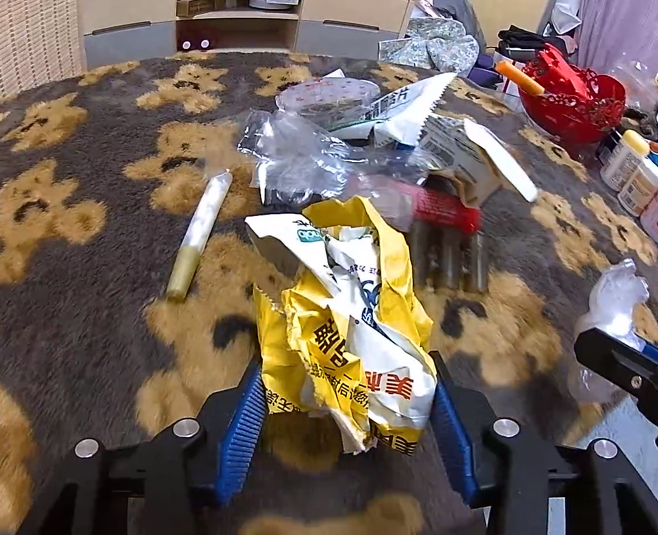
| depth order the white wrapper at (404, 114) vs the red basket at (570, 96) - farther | the red basket |
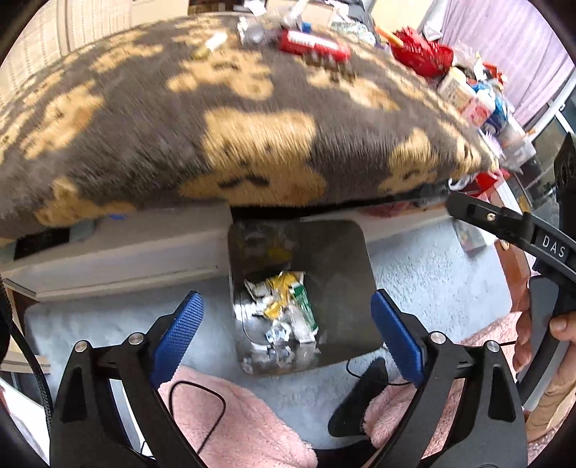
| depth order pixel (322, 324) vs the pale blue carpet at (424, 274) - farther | the pale blue carpet at (424, 274) |
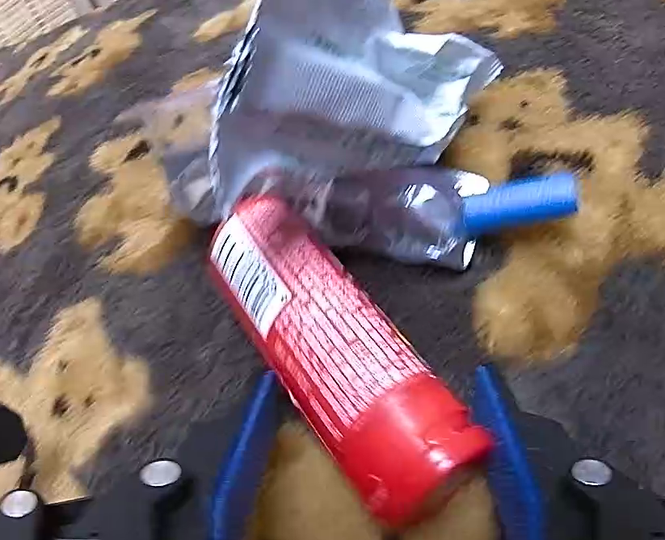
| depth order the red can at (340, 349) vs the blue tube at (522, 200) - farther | the blue tube |
